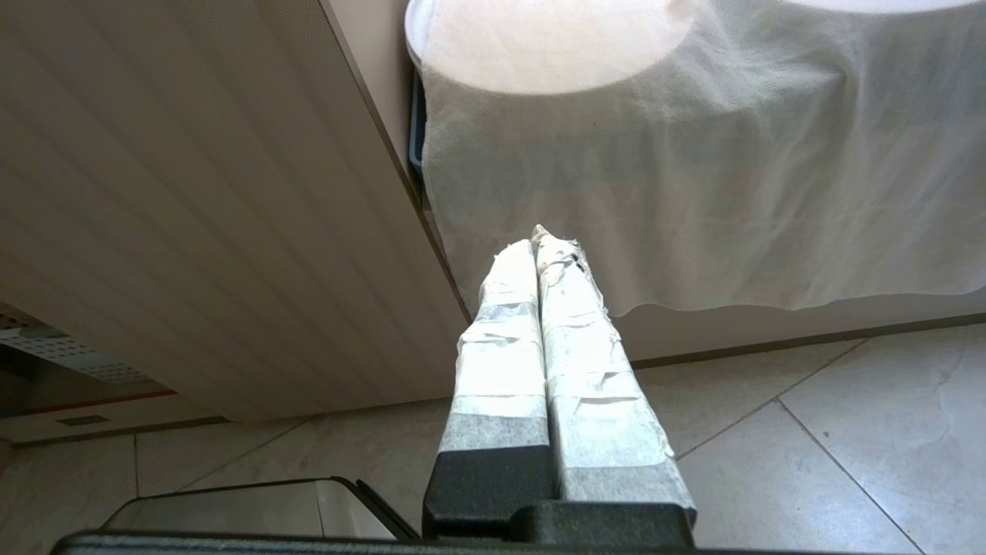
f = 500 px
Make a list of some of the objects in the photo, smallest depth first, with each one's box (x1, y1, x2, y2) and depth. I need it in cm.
beige wooden cabinet: [0, 0, 466, 420], 36.0 cm
white cloth: [421, 0, 986, 315], 37.0 cm
white plastic basket: [0, 303, 148, 383], 62.6 cm

